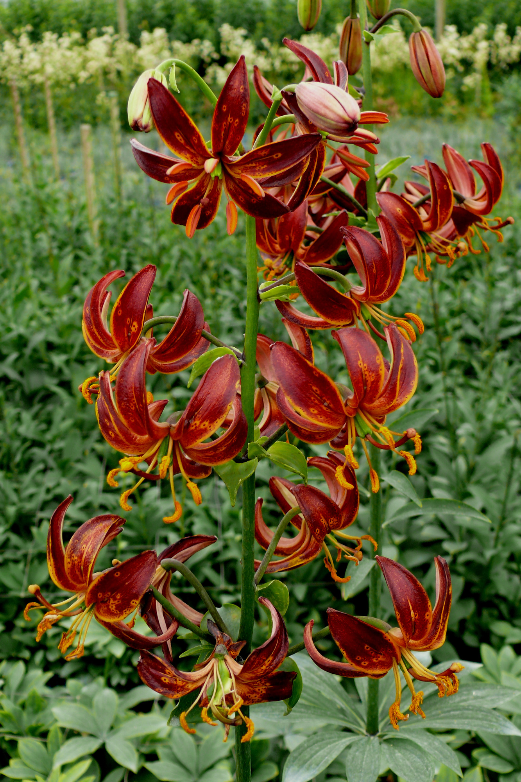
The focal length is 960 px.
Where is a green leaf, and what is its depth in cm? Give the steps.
Location: (438, 510)
Edge pixels: (396, 510), (489, 518)
Apparent span = sqrt((489 - 396)**2 + (518 - 510)**2) = 93 px
Actual span ~ 6.1 cm
Depth = focal length * actual span / apparent span = 960 * 6.1 / 93 = 63.0 cm
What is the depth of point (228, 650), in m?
0.470
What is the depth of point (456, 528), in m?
0.887
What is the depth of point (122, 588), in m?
0.445
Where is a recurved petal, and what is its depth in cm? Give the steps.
Location: (231, 111)
Edge pixels: (223, 153), (243, 54)
Apparent span = sqrt((243 - 223)**2 + (153 - 54)**2) = 101 px
Actual span ~ 4.4 cm
Depth = focal length * actual span / apparent span = 960 * 4.4 / 101 = 41.8 cm
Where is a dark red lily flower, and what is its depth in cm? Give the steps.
Location: (218, 158)
Edge pixels: (132, 140), (304, 193)
Apparent span = sqrt((304 - 132)**2 + (193 - 140)**2) = 180 px
Actual span ~ 8.1 cm
Depth = focal length * actual span / apparent span = 960 * 8.1 / 180 = 43.2 cm
